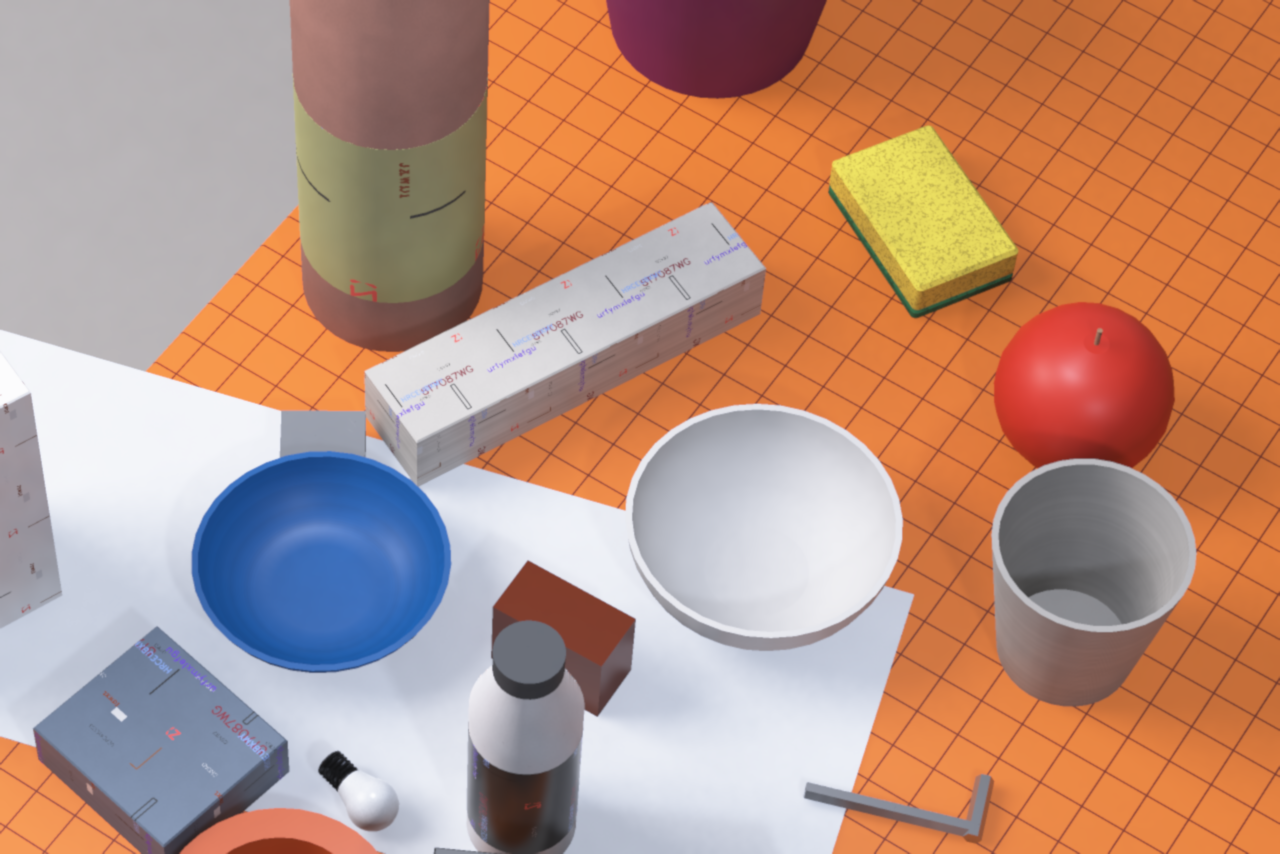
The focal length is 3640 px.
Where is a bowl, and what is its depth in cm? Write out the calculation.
Pixel: (321, 561)
Opposite edges: (191, 562), (450, 562)
Apparent span = 450 - 191 = 259 px
Actual span: about 11.7 cm
Distance from the camera = focal length * actual span / apparent span = 3640 * 11.7 / 259 = 164.4 cm
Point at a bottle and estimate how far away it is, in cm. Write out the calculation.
Pixel: (524, 746)
Opposite edges: (468, 734), (582, 740)
Apparent span = sqrt((582 - 468)^2 + (740 - 734)^2) = 114 px
Actual span: about 4.8 cm
Distance from the camera = focal length * actual span / apparent span = 3640 * 4.8 / 114 = 153.3 cm
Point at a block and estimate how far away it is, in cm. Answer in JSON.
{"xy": [580, 627], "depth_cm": 161.5}
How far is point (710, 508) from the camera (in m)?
1.70
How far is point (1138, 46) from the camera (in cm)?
188.2
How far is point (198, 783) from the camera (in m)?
1.58
